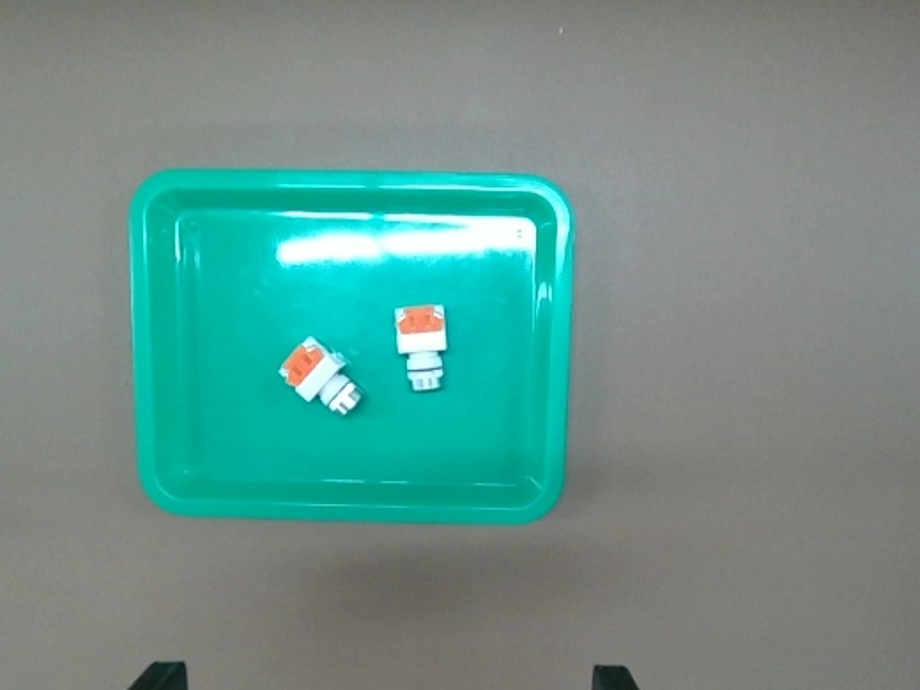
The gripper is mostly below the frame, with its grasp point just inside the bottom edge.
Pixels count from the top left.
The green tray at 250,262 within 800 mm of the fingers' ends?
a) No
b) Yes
b)

